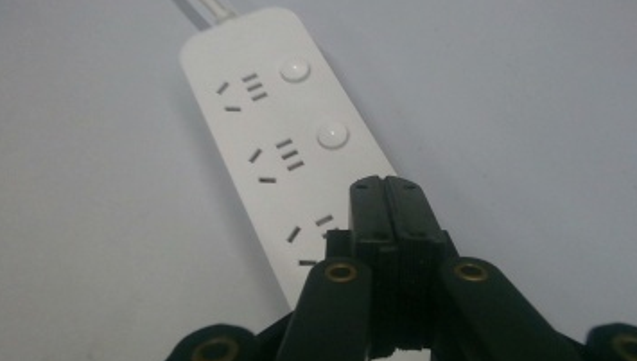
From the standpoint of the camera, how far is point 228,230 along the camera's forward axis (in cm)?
20.0

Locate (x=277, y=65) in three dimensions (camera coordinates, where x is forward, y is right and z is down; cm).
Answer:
(19.9, -2.1, -5.8)

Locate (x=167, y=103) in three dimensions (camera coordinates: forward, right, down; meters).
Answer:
(0.230, -0.087, -0.045)

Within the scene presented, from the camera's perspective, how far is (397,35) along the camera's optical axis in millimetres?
244

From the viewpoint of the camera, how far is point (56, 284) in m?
0.193

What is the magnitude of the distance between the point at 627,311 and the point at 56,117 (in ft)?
1.041

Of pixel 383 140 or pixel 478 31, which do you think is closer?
pixel 383 140

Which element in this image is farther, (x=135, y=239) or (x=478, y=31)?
(x=478, y=31)

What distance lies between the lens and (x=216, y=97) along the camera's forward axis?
0.193 m

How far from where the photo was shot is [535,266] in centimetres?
18.6

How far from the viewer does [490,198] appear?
20.1 cm

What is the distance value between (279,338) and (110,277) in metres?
0.159

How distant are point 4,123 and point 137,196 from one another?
94mm

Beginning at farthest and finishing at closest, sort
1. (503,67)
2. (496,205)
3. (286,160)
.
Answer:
(503,67), (496,205), (286,160)

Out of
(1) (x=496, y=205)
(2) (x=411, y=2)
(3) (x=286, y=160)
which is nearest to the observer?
(3) (x=286, y=160)

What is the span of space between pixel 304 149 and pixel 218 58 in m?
0.069

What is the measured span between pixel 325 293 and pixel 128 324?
15.6 cm

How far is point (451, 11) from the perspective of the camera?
0.251 metres

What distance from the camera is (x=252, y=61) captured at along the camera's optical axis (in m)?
0.201

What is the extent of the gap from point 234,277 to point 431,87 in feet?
0.503

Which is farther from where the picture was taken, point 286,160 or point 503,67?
point 503,67

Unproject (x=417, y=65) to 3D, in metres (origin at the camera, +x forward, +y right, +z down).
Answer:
(0.235, 0.060, -0.070)

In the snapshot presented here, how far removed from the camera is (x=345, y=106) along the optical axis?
0.188 meters
